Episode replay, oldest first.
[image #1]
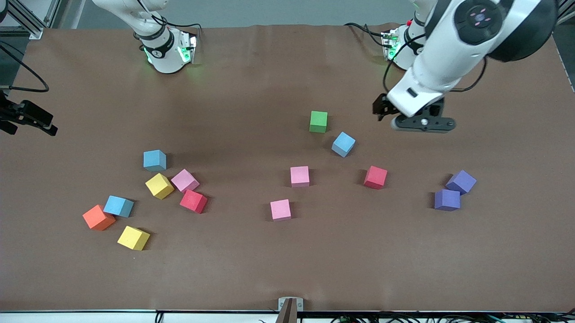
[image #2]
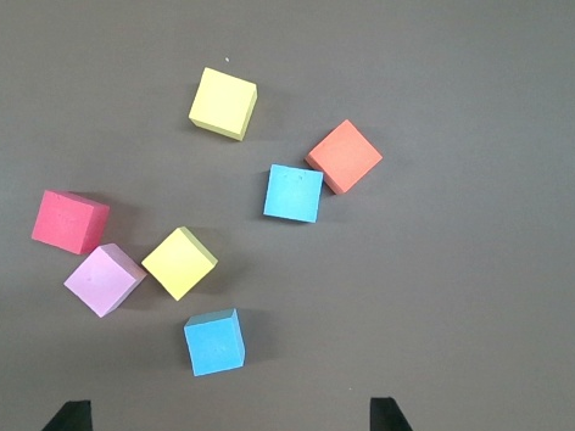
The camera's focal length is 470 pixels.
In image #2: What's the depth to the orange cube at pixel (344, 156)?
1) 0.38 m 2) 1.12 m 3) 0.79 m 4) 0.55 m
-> 4
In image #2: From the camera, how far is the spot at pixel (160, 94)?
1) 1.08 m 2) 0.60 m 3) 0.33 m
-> 2
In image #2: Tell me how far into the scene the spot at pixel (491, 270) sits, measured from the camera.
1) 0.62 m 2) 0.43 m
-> 1
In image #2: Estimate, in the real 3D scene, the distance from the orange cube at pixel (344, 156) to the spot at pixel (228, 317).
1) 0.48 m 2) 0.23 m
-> 2
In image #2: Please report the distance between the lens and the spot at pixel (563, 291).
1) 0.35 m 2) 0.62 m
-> 2
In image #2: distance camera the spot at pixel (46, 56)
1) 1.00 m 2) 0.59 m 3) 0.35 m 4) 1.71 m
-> 2
